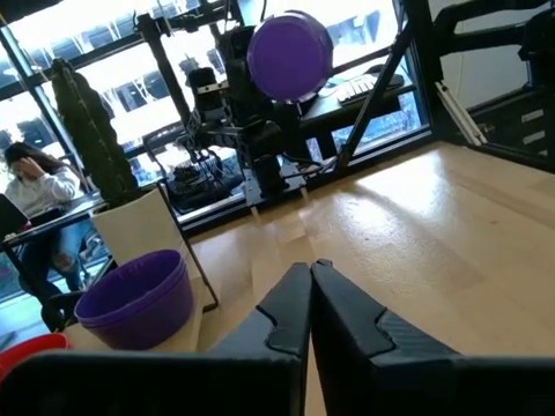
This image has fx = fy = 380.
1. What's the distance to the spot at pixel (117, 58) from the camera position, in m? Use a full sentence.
The distance from the camera to the spot at pixel (117, 58) is 2.923 m.
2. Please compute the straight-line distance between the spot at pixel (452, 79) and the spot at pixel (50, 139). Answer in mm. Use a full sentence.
The spot at pixel (452, 79) and the spot at pixel (50, 139) are 3164 mm apart.
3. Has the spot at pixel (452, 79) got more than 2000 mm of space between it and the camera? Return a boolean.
False
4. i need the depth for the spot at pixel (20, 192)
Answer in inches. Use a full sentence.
In this image, the depth of the spot at pixel (20, 192) is roughly 91.5 in.
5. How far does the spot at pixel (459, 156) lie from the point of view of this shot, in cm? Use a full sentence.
The range from the camera to the spot at pixel (459, 156) is 68.3 cm.
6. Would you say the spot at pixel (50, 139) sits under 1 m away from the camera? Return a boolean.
False
